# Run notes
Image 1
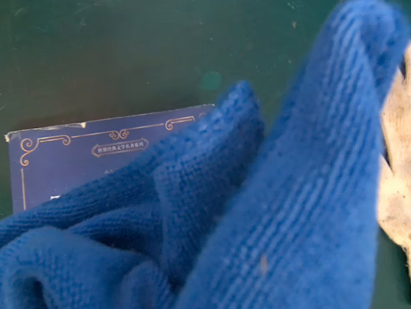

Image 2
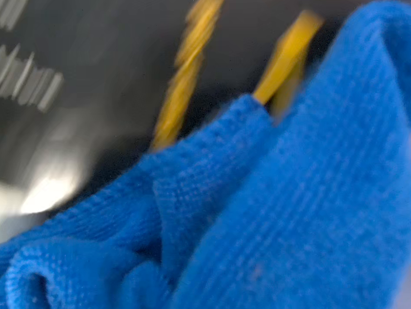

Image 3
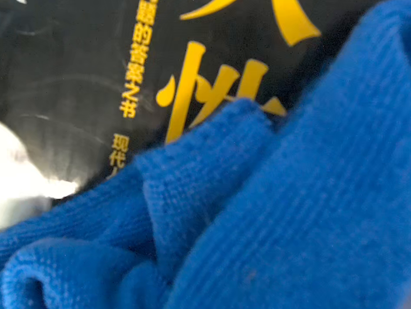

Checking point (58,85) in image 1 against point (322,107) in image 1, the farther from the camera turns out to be point (58,85) in image 1.
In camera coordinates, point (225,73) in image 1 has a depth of 260 mm.
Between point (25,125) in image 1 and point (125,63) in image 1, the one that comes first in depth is point (25,125) in image 1.
